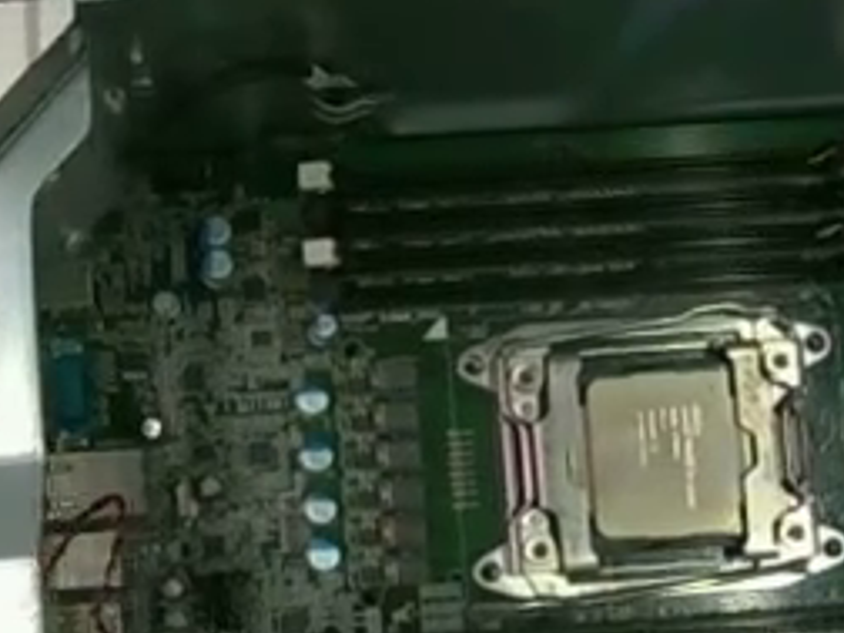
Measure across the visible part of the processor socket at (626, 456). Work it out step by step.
Physical size ~ 8.0 cm
Opposite edges: (504, 466), (802, 442)
Size in pixels = sqrt((802 - 504)**2 + (466 - 442)**2) = 299 px
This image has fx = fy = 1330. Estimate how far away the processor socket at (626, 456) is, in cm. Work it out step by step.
Depth = focal length * physical size / size in pixels = 1330 * 8.0 / 299 = 35.6 cm
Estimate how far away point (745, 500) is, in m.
0.353
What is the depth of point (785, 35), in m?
0.305
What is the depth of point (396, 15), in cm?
27.2
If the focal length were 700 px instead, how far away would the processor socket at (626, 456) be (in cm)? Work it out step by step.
Depth = focal length * physical size / size in pixels = 700 * 8.0 / 299 = 18.7 cm
